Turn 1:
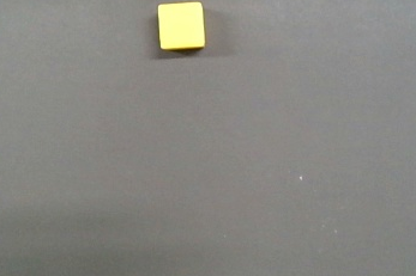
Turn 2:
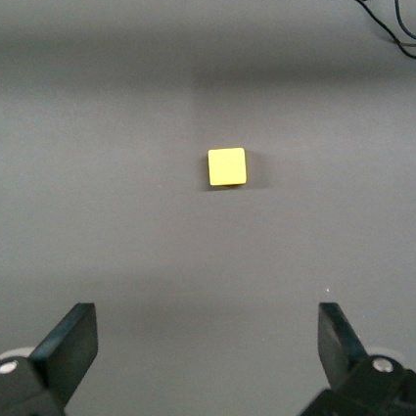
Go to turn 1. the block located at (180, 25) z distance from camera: 21 inches
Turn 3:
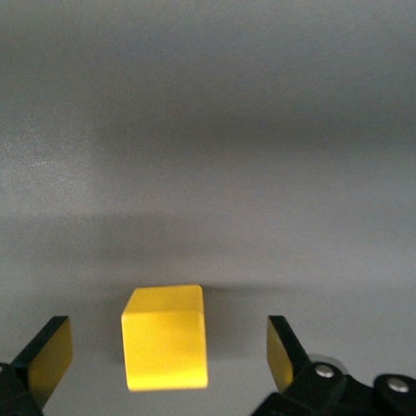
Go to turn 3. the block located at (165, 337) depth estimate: 8 inches
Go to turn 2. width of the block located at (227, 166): 2 inches
